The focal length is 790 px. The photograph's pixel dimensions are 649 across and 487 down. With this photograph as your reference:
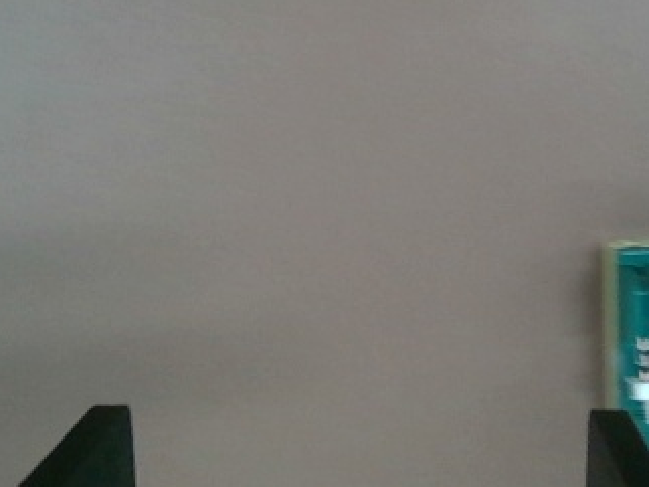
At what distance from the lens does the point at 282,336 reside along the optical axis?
0.49 m

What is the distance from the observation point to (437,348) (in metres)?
0.48

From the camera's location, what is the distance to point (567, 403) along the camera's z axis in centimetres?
48.4

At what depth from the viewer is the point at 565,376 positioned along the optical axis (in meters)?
0.48

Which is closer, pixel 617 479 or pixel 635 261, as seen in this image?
pixel 617 479

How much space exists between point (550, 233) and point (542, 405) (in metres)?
0.11

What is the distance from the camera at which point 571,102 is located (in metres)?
0.45

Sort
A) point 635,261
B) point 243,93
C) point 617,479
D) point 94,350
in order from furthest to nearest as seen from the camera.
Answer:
point 94,350
point 243,93
point 635,261
point 617,479

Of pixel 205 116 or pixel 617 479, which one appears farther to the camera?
pixel 205 116

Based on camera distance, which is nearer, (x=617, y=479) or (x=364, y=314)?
(x=617, y=479)

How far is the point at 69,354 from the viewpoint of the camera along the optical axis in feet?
1.67

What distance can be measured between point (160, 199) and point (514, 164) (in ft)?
0.70

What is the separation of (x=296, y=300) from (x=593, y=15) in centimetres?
24.7

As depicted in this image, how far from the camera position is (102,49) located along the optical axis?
0.47m

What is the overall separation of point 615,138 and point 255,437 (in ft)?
0.94

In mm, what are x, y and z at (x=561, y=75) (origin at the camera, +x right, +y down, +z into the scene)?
(140, -99, 445)

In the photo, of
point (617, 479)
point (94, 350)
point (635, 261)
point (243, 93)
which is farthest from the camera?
point (94, 350)

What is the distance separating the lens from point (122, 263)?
0.49m

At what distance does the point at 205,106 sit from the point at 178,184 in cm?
5.0

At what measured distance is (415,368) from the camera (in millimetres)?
488

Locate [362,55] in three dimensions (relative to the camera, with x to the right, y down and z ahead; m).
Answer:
(0.023, -0.111, 0.455)

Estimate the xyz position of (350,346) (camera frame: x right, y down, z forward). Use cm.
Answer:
(1.7, 6.2, 49.0)

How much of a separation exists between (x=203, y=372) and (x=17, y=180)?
0.16 metres
